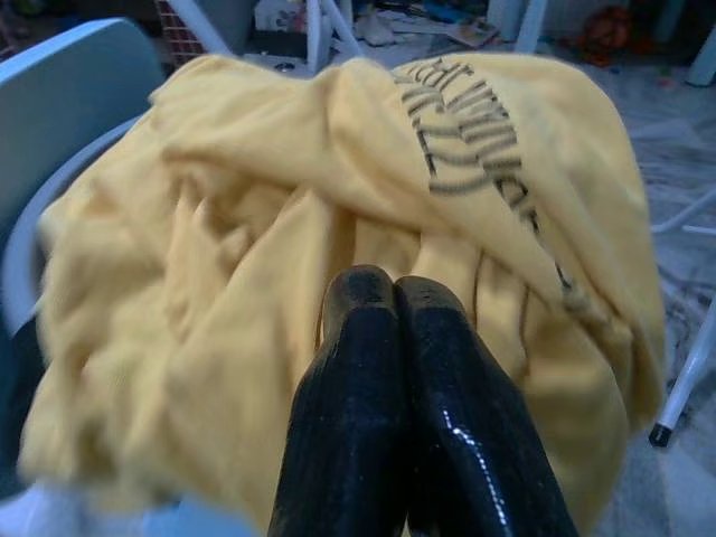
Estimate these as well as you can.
> Need depth of the spot at pixel <270, 81> from the camera.
approximately 23.5 cm
> the depth at the spot at pixel <484, 161>?
approximately 18.3 cm
> Depth check: is the spot at pixel <604, 278> in front of the spot at pixel <458, 361> from the camera's point of view? True or false?
false
> What's the camera depth reading for the spot at pixel <370, 368>?
approximately 6.1 cm
> How far does the camera sit from the spot at pixel <262, 234>?
approximately 20.6 cm
> Is the spot at pixel <192, 106> out past 43 cm from the camera? True or false?
false
